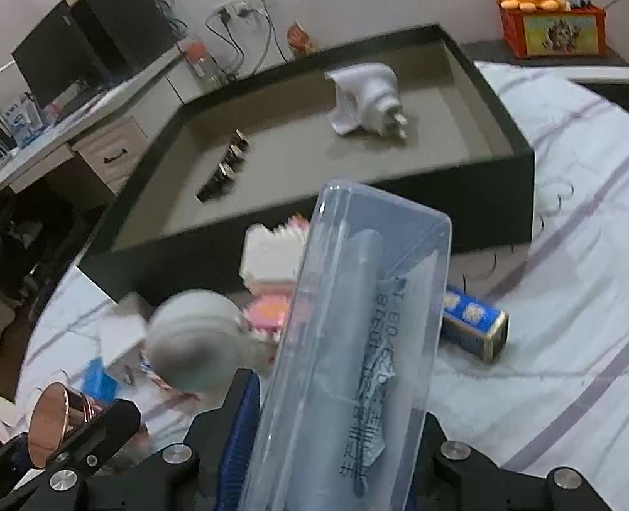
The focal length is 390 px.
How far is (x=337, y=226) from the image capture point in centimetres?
9.3

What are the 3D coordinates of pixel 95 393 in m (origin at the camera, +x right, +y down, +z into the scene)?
(-0.137, 0.083, 0.202)

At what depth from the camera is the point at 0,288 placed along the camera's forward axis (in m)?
1.53

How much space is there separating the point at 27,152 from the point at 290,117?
1.67 meters

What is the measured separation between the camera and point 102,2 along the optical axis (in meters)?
0.92

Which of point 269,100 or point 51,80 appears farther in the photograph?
point 51,80

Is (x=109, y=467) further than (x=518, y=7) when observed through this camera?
No

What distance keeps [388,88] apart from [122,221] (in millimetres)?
229

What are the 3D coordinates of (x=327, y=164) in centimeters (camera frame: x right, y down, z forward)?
(1.0, -6.9, 28.9)

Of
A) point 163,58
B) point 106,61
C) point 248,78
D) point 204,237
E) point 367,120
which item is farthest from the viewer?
point 163,58

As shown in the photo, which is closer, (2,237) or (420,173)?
(420,173)

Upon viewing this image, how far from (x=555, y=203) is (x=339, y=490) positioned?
0.630 feet

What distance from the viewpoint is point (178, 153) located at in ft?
1.19

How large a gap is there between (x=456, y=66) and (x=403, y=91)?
2.49 inches

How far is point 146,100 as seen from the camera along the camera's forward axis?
106.8 cm

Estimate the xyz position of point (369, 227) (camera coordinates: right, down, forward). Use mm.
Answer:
(13, -7, 94)

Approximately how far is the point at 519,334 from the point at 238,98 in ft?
1.12

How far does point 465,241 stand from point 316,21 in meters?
1.31

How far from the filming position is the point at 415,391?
8.2cm

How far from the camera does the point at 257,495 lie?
2.84 inches

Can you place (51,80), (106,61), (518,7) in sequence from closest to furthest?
(518,7) → (106,61) → (51,80)

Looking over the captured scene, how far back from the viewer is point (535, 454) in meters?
0.11

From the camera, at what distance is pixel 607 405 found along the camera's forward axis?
11.1cm
